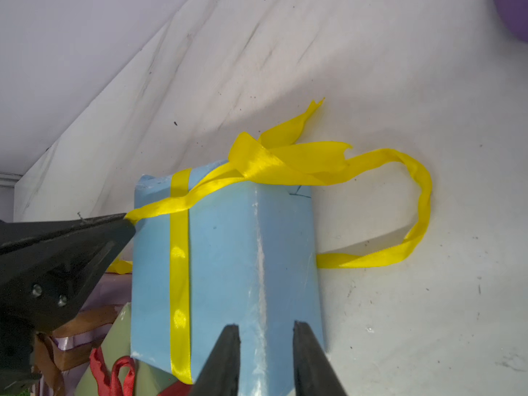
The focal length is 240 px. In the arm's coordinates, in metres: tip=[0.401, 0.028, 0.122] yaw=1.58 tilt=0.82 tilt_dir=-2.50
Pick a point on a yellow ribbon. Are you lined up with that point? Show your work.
Yellow ribbon: pixel (273, 161)
Going straight down, the gripper lands at: (340, 292)
Error right in the picture ~ -0.010 m
Error up in the picture ~ 0.075 m
Picture right, in the arm's axes = (cos(yaw), sin(yaw)) = (cos(1.58), sin(1.58)) = (-0.009, 1.000)
Picture up, in the arm's axes = (-sin(yaw), cos(yaw)) = (-1.000, -0.009)
Move = error right * picture right + error up * picture up = -0.010 * (-0.009, 1.000) + 0.075 * (-1.000, -0.009) = (-0.075, -0.011) m
New position = tip + move = (0.401, 0.028) + (-0.075, -0.011) = (0.326, 0.017) m
Distance to move = sqrt((-0.075)**2 + (-0.011)**2) = 0.076 m
Lined up (within 0.02 m)? 0.076 >= 0.02, so no
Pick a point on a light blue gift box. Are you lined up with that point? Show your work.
Light blue gift box: pixel (254, 276)
Going straight down, the gripper lands at: (340, 292)
Error right in the picture ~ -0.025 m
Error up in the picture ~ 0.017 m
Picture right, in the arm's axes = (cos(yaw), sin(yaw)) = (cos(1.58), sin(1.58)) = (-0.009, 1.000)
Picture up, in the arm's axes = (-sin(yaw), cos(yaw)) = (-1.000, -0.009)
Move = error right * picture right + error up * picture up = -0.025 * (-0.009, 1.000) + 0.017 * (-1.000, -0.009) = (-0.017, -0.025) m
New position = tip + move = (0.401, 0.028) + (-0.017, -0.025) = (0.384, 0.003) m
Distance to move = sqrt((-0.017)**2 + (-0.025)**2) = 0.030 m
Lined up (within 0.02 m)? 0.030 >= 0.02, so no
